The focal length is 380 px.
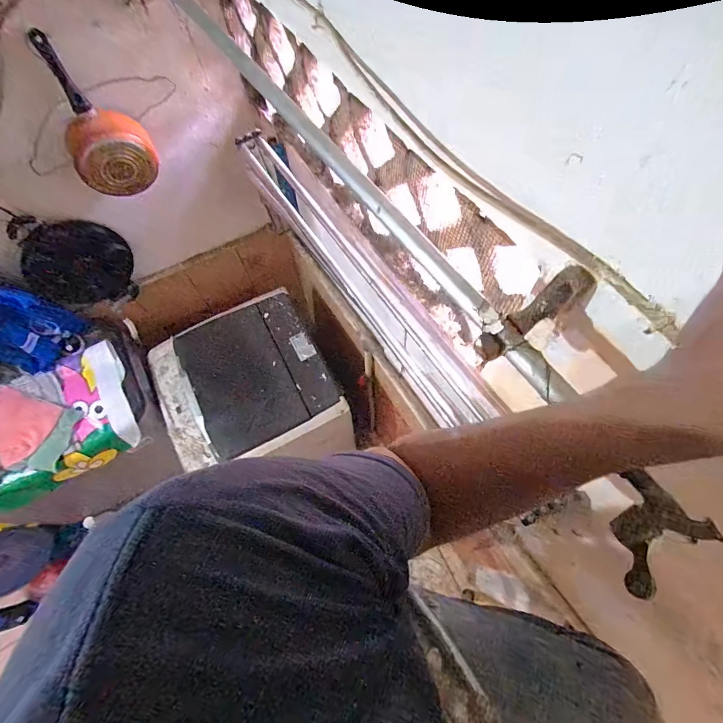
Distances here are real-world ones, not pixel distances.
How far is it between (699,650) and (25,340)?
175.4cm

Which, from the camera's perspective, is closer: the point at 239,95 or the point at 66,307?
the point at 239,95

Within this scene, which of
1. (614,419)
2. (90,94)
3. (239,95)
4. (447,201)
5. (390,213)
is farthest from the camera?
(239,95)

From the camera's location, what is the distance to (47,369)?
1318 mm

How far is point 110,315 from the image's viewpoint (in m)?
1.340

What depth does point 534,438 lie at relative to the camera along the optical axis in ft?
0.863

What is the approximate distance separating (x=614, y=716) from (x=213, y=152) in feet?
4.750

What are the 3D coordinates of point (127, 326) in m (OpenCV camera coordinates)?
(-0.838, -0.123, 1.367)

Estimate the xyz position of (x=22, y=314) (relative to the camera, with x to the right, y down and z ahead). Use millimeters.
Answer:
(-1028, -143, 1160)

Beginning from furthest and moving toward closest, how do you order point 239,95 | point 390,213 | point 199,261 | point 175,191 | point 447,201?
point 199,261 → point 175,191 → point 239,95 → point 447,201 → point 390,213

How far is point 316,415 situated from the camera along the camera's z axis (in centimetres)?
126.3

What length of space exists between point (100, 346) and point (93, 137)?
67.5 cm

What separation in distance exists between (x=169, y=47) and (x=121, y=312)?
84.5 centimetres

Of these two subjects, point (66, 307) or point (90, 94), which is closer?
point (90, 94)

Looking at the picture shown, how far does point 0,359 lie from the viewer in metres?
1.208

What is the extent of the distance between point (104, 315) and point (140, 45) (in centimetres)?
81.0

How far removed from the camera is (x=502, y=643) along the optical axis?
51.7 centimetres

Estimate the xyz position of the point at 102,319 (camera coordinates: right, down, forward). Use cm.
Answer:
(-89.7, -14.7, 132.6)

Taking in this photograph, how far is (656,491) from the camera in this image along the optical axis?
31.9 cm

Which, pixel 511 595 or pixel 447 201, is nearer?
pixel 447 201

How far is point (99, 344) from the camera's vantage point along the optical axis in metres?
1.322

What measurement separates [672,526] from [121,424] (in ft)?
4.727

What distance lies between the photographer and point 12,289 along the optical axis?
1121 mm
